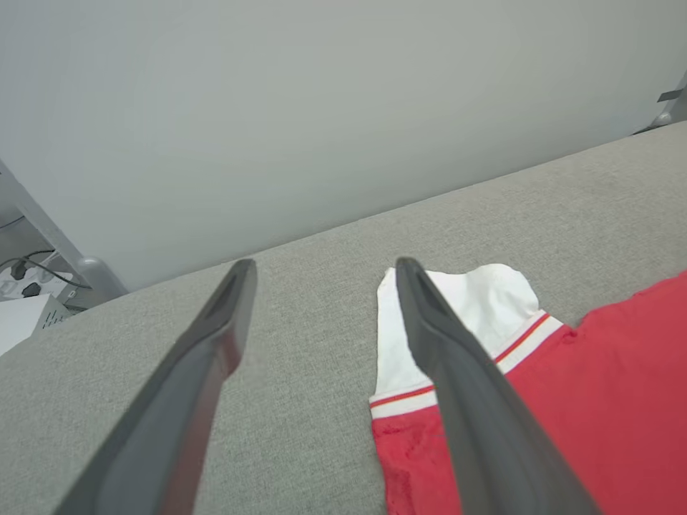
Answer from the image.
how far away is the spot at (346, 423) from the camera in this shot 9.9 in
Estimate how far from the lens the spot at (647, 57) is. 24.5 in
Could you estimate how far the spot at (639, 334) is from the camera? 11.1 in
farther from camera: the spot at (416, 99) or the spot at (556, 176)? the spot at (416, 99)
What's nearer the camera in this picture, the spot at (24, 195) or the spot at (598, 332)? the spot at (598, 332)
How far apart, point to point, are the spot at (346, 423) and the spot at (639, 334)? 9.2 in
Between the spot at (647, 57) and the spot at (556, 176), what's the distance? 15.9 in
